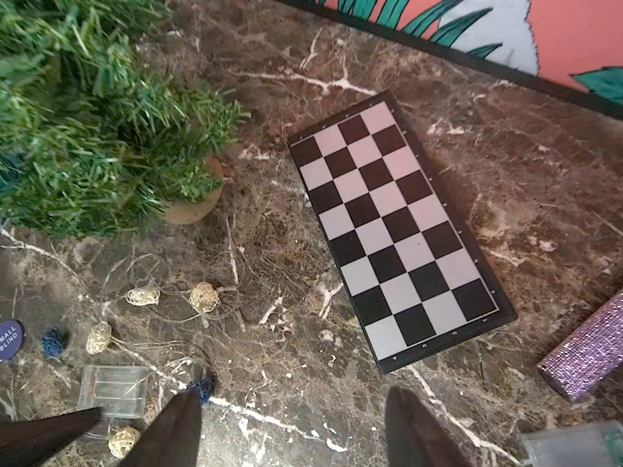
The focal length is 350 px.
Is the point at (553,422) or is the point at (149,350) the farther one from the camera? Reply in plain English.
That would be the point at (149,350).

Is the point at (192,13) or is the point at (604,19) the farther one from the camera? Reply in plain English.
That would be the point at (192,13).

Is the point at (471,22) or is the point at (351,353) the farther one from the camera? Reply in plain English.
That would be the point at (471,22).

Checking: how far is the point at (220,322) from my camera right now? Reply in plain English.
41.9 centimetres from the camera.

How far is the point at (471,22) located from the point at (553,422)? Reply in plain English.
It comes to 43.8 centimetres.

